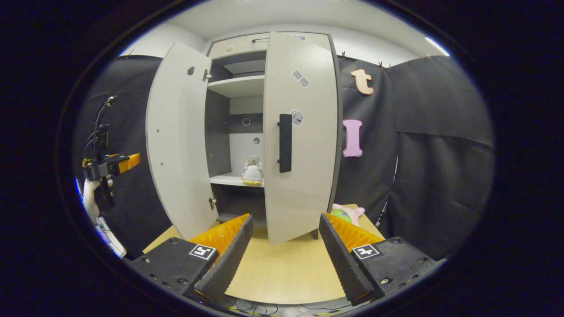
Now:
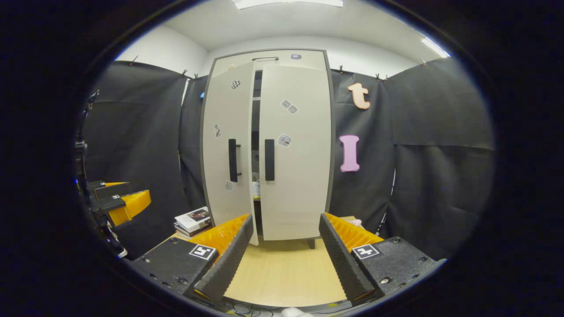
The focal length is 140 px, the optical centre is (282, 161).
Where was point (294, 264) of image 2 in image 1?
[298, 255]
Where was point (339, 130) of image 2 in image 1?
[343, 113]
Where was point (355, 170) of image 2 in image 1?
[358, 156]
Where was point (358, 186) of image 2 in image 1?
[361, 173]
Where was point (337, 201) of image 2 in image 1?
[342, 187]
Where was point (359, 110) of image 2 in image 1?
[362, 95]
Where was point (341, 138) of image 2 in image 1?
[344, 122]
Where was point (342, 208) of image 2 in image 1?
[345, 194]
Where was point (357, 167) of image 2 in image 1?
[359, 153]
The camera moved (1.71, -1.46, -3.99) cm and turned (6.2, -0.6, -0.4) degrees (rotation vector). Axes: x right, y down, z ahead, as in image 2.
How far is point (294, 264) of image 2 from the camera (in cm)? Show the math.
In image 1: (298, 255)
Lens distortion: too large to triangulate
Depth by eye ≈ 45.5 cm
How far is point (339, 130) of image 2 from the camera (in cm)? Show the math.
In image 1: (343, 113)
Lens distortion: too large to triangulate
Depth by eye ≈ 96.8 cm
